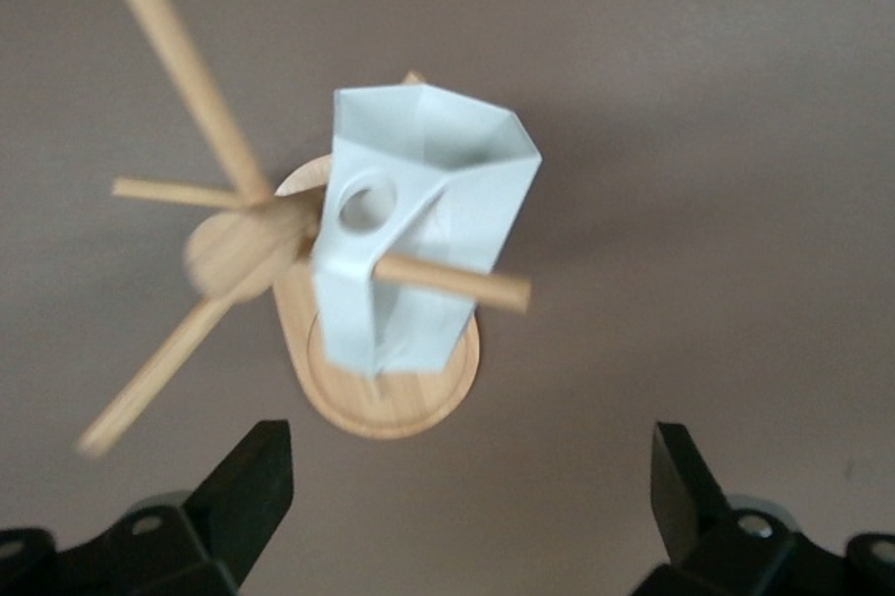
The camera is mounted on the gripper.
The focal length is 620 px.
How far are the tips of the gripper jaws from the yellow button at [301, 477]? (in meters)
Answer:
no yellow button in this image
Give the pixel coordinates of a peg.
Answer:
[465, 285]
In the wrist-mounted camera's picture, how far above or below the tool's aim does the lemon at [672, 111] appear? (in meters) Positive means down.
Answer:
lemon not found
